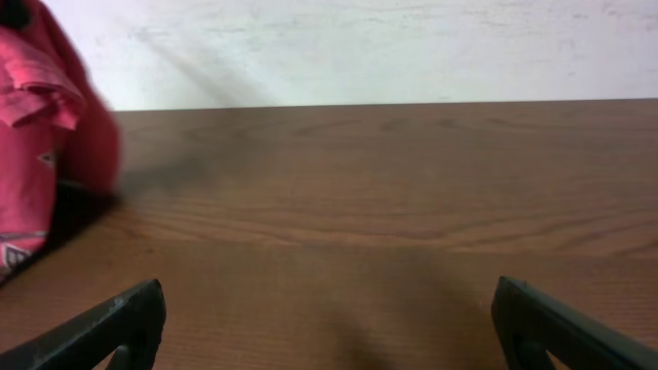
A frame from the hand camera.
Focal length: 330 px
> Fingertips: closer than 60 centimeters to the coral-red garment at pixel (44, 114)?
yes
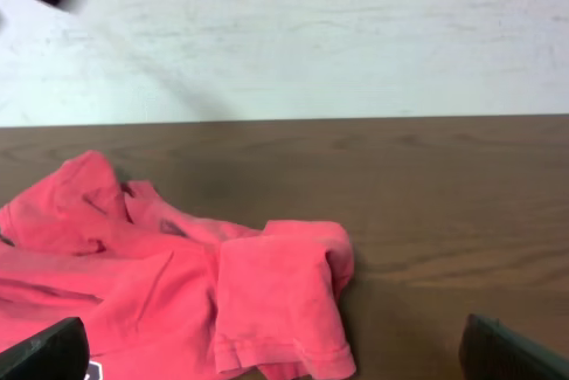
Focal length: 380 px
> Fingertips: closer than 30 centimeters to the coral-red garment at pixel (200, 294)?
yes
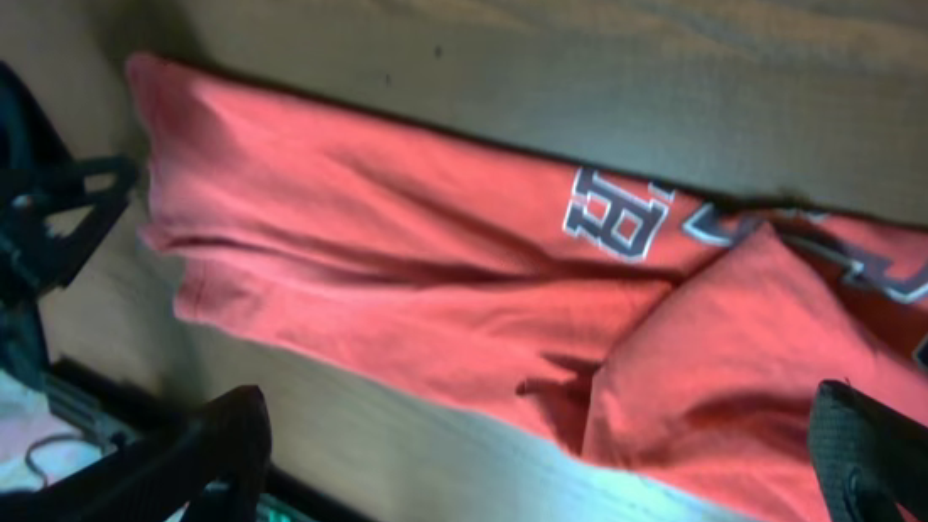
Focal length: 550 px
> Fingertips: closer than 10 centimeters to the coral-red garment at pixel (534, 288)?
no
